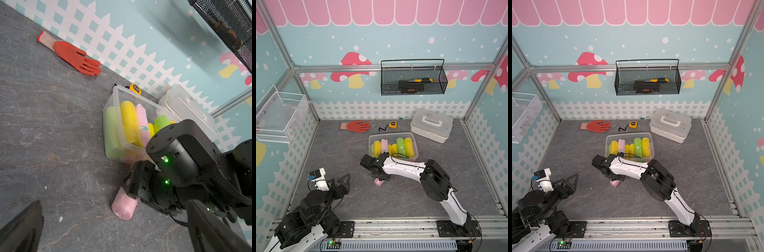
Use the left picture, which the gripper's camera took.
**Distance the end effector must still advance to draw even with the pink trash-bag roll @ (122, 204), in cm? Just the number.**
14.0

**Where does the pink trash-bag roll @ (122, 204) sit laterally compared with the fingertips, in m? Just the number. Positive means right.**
0.020

